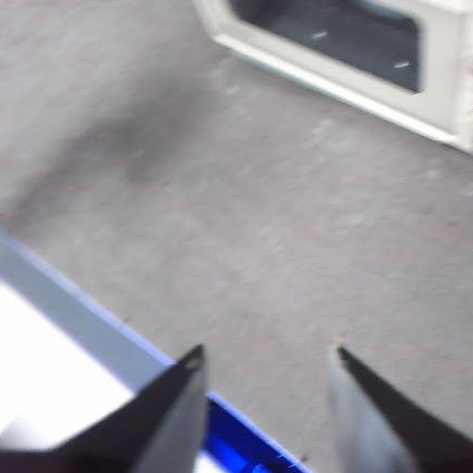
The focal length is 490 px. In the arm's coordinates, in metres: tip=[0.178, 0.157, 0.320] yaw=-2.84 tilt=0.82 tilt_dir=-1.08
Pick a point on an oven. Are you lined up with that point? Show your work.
Oven: pixel (402, 48)
Going straight down, the gripper lands at: (335, 448)
Offset right in the image ≈ 0.074 m
Offset up in the image ≈ 0.290 m
Image right, in the arm's axes = (cos(yaw), sin(yaw)) = (cos(-2.84), sin(-2.84)) = (-0.955, -0.297)
Image up, in the arm's axes = (-sin(yaw), cos(yaw)) = (0.297, -0.955)
Move = offset right × image right + offset up × image up = 0.074 × (-0.955, -0.297) + 0.290 × (0.297, -0.955) = (0.015, -0.299) m
New position = tip + move = (0.178, 0.157) + (0.015, -0.299) = (0.193, -0.142) m
Length of the move = √(0.015² + (-0.299)²) = 0.299 m
Lined up (within 0.02 m)? 0.299 ≥ 0.02, so no
